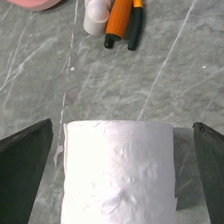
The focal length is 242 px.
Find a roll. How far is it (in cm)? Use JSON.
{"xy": [118, 175], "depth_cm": 20.3}
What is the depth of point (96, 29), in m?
0.345
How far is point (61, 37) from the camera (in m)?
0.406
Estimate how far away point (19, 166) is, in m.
0.107
